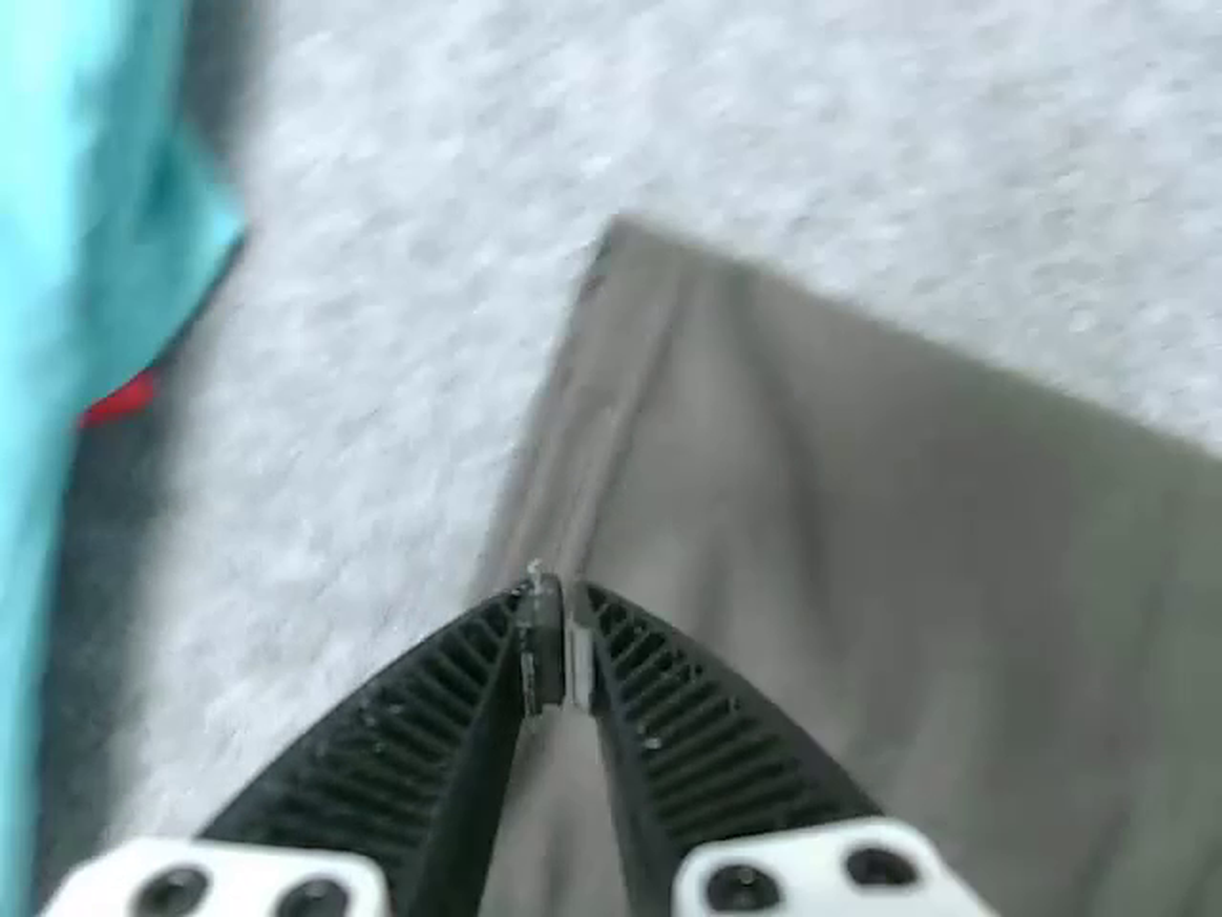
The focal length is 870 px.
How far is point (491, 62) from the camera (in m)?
0.213
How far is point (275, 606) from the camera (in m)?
0.202
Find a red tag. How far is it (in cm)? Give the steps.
Pixel: (121, 400)
Edge pixels: (87, 427), (153, 382)
Size in pixels = √((153 - 87)² + (427 - 382)²) = 80 px
Real size ≈ 1.9 cm
Depth = focal length × real size / size in pixels = 870 × 1.9 / 80 = 20.7 cm
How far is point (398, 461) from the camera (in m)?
0.206
